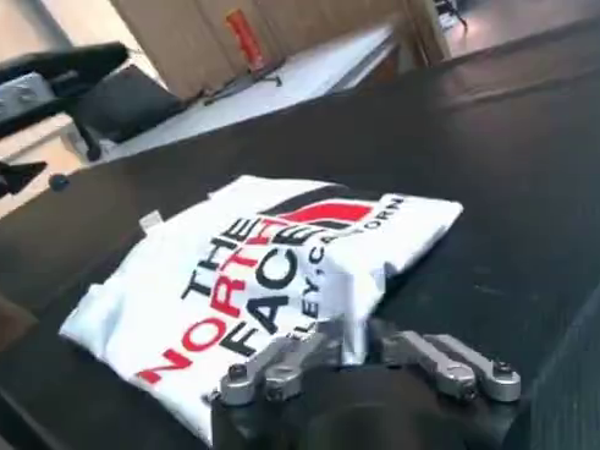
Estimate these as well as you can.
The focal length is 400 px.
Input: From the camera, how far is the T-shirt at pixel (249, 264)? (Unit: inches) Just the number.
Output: 10.9
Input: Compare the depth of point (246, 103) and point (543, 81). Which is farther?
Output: point (246, 103)
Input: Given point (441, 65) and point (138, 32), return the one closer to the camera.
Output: point (441, 65)
